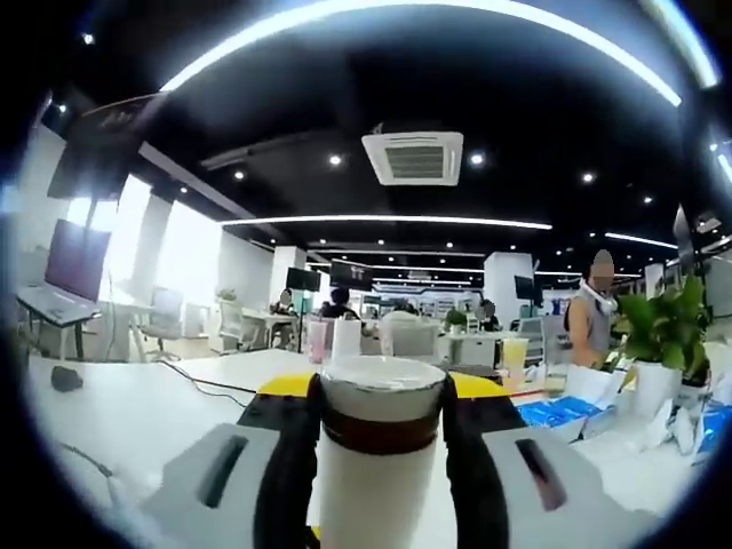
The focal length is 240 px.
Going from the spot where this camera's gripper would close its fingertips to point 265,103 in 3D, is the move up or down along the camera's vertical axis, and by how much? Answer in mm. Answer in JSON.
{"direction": "up", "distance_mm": 1812}

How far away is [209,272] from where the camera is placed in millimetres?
4222

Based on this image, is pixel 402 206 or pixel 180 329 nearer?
pixel 180 329

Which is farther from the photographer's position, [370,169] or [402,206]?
[402,206]

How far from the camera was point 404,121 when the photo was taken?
222.1 centimetres

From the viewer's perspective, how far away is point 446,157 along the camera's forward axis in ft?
7.53

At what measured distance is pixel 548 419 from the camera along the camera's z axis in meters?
0.29

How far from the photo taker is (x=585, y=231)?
3.63m

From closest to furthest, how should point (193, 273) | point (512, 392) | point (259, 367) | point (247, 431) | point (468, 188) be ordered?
point (247, 431) → point (512, 392) → point (259, 367) → point (468, 188) → point (193, 273)

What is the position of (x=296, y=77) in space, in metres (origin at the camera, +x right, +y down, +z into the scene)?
(-0.767, -1.790, 1.658)

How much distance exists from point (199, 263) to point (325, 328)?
456.7cm

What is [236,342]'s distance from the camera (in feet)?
8.95

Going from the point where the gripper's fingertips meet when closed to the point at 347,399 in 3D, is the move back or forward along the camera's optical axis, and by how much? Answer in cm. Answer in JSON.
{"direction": "back", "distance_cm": 4.3}

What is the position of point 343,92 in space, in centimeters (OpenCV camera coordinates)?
(-33.4, -169.0, 187.1)

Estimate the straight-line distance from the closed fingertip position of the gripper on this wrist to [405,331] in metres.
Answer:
1.91

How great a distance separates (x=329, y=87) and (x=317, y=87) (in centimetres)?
12.5

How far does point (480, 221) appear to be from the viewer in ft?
12.75

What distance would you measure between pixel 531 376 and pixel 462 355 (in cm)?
190.8

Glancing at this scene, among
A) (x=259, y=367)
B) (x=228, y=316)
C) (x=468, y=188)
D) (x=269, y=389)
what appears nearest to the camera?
(x=269, y=389)

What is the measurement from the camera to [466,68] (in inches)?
56.66

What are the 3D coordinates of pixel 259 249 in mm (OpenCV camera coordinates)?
(-3056, -446, 5669)

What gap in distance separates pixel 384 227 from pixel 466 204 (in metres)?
1.80

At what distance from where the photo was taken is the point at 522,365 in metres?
0.62

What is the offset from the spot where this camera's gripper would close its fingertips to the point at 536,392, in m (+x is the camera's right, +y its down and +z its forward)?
(0.483, 0.337, 0.431)

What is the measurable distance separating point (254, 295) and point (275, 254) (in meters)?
1.21

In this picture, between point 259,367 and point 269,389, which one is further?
point 259,367

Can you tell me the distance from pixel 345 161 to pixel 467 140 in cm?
157.4
